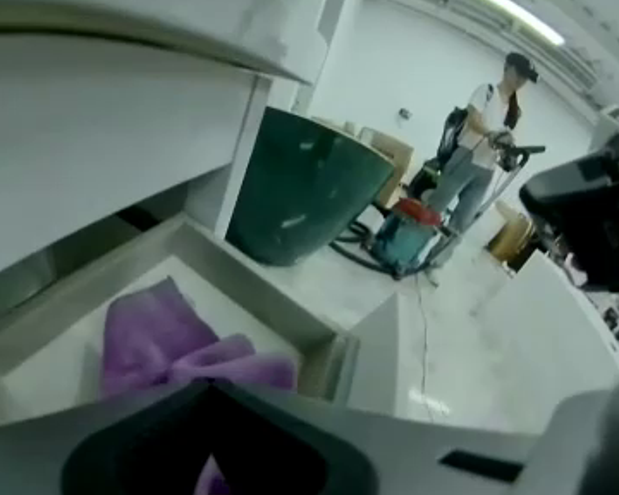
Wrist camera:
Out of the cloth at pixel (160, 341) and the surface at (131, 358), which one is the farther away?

The cloth at pixel (160, 341).

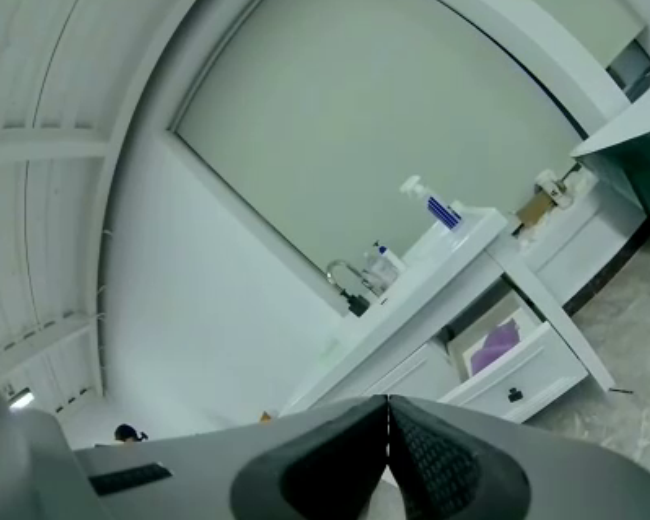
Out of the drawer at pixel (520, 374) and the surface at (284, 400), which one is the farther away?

The surface at (284, 400).

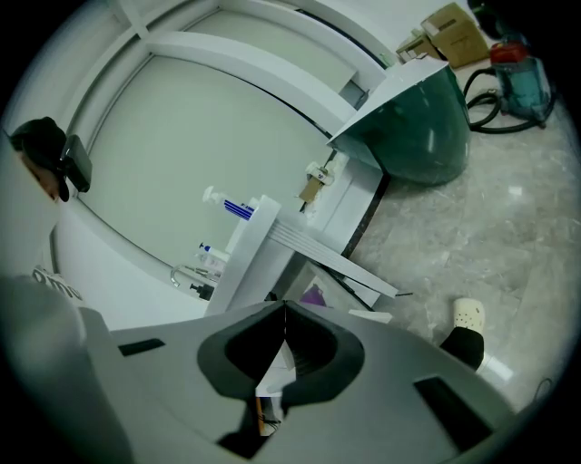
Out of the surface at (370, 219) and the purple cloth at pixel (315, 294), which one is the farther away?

The surface at (370, 219).

